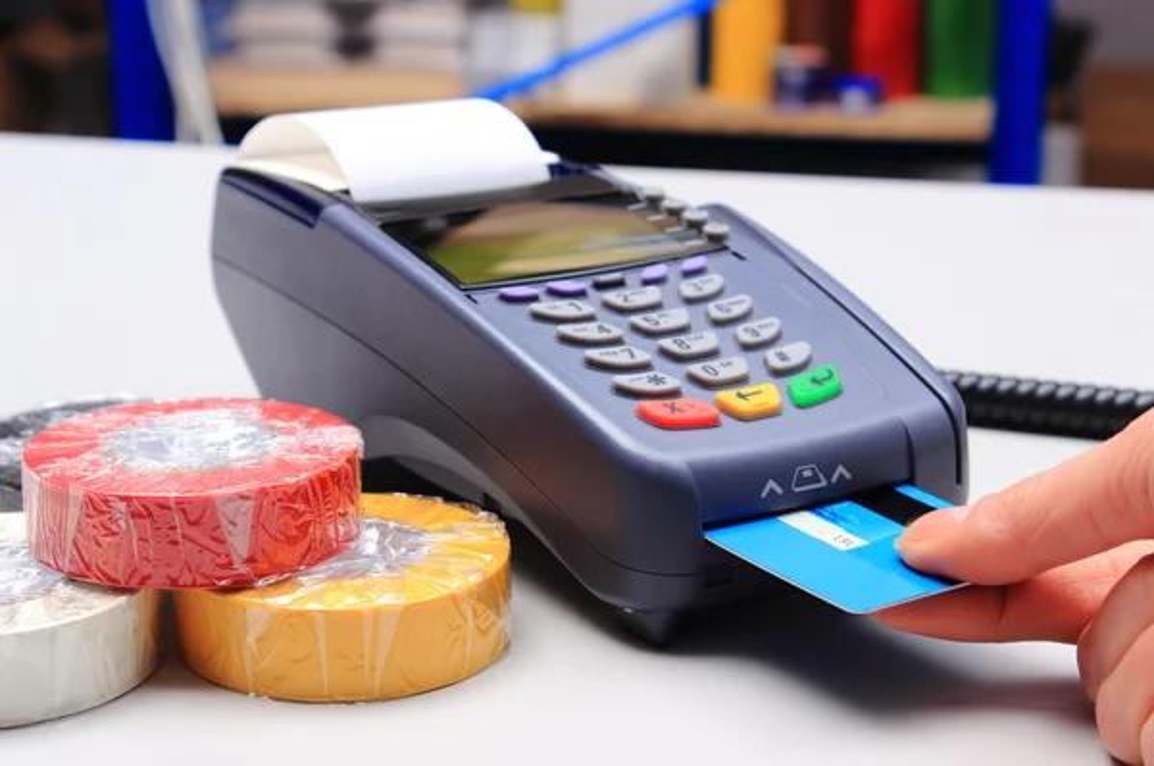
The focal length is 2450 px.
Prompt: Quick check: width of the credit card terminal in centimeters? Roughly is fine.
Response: Approx. 8 cm.

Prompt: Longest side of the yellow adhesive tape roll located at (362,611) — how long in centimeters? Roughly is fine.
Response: Approx. 7 cm.

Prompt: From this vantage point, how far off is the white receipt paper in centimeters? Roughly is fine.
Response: Approx. 61 cm.

